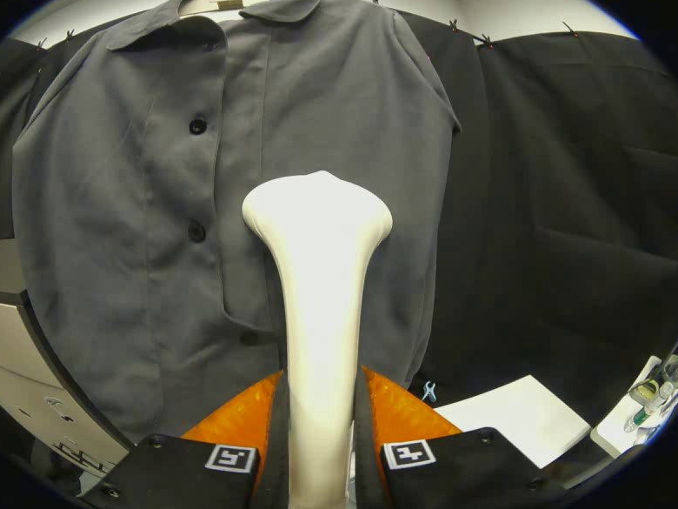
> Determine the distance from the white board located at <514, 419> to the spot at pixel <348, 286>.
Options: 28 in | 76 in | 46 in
28 in
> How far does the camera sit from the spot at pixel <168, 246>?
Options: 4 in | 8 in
8 in
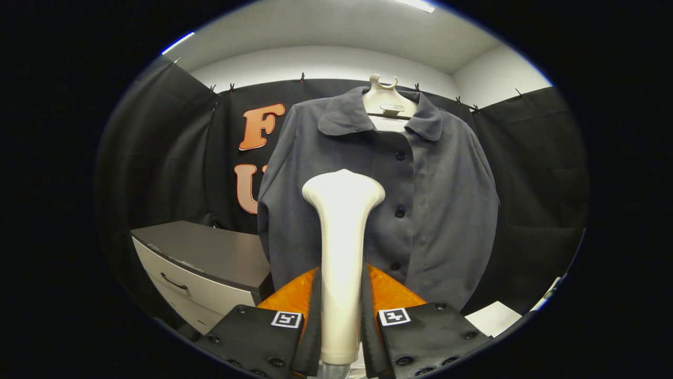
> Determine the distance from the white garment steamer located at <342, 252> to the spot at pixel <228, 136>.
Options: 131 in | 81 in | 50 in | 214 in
50 in
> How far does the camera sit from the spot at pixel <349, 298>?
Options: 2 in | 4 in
4 in
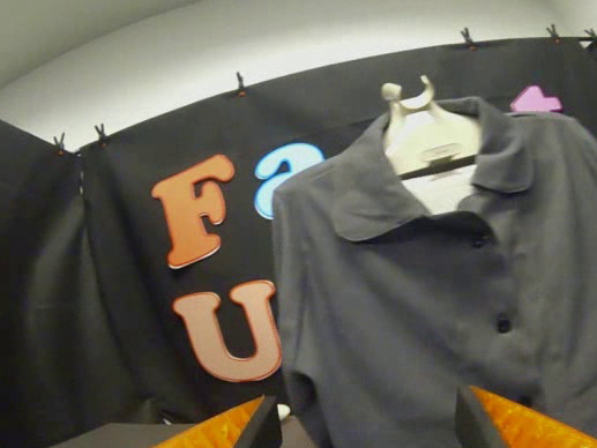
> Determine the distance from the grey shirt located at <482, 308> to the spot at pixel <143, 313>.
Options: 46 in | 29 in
46 in
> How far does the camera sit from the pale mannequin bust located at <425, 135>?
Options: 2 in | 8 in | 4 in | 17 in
17 in
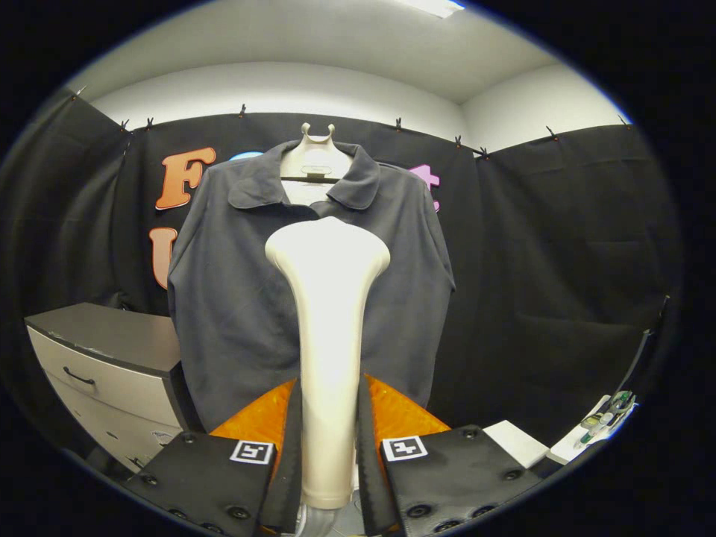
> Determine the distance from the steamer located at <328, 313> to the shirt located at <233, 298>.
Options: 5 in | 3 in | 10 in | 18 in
10 in
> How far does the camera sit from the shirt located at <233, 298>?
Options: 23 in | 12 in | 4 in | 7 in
12 in
